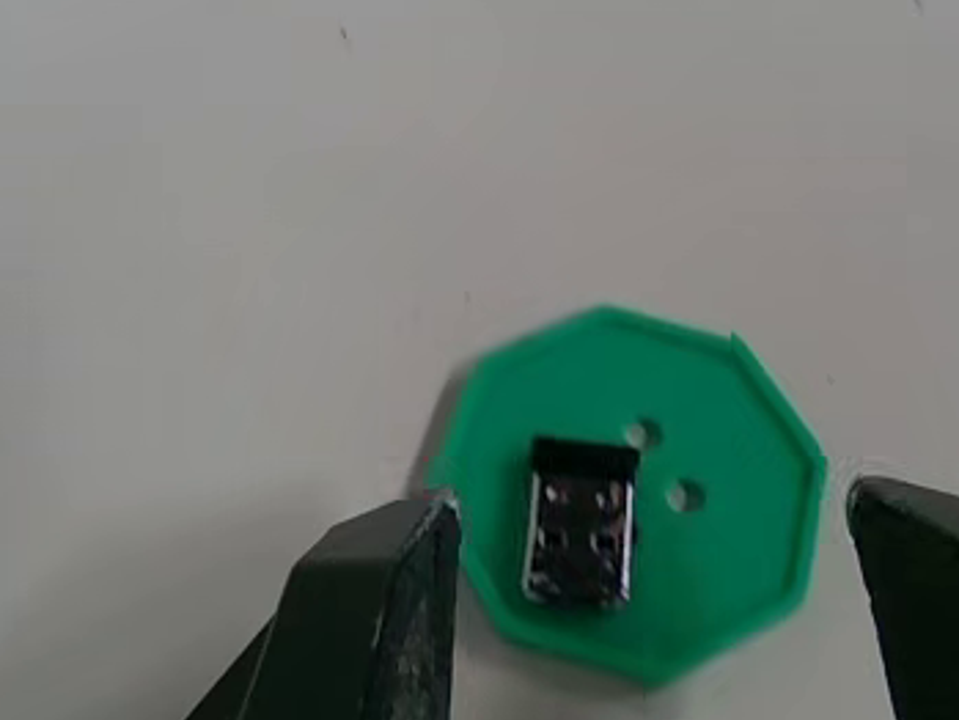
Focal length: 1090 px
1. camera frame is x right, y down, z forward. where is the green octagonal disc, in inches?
(0.4, 0.3, 5.0)
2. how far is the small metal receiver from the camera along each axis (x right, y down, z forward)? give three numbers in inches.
(0.1, 0.5, 4.8)
